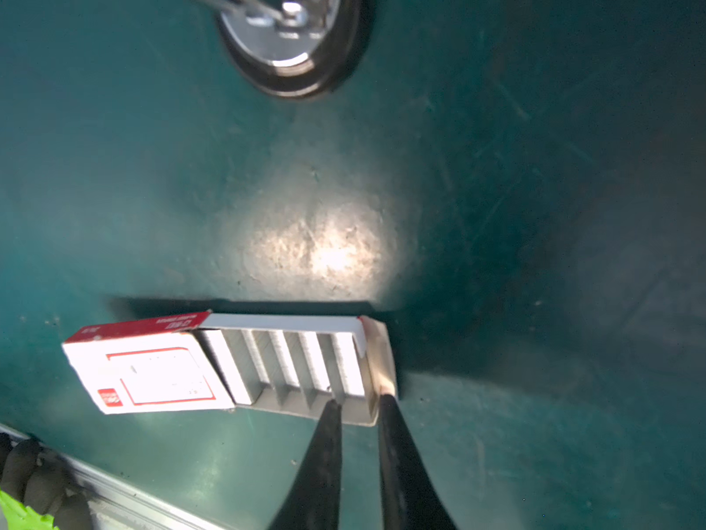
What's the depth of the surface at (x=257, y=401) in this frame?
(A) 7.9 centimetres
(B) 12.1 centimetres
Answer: (B)
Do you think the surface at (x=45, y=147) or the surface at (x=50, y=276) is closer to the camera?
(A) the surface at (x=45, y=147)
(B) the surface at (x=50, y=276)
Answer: (A)
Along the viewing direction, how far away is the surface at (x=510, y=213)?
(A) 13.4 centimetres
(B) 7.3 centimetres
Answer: (B)
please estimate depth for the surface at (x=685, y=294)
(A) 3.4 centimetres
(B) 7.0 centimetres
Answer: (B)
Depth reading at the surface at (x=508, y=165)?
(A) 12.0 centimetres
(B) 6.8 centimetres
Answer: (B)
